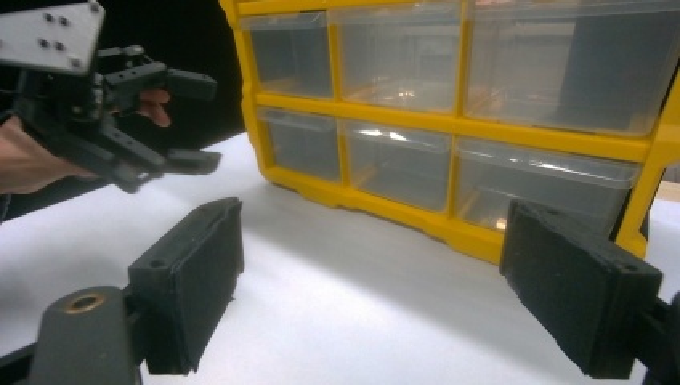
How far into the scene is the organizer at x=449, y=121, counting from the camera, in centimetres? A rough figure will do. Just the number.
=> 27
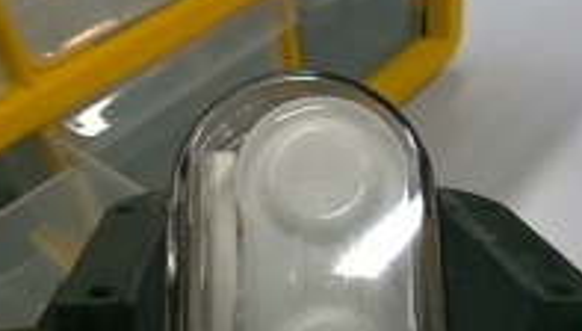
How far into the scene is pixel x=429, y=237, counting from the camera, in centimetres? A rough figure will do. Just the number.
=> 9
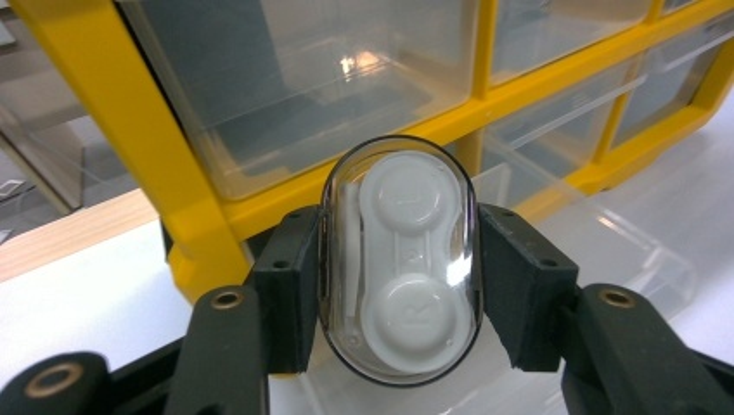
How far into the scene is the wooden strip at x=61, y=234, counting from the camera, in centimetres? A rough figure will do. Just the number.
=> 31
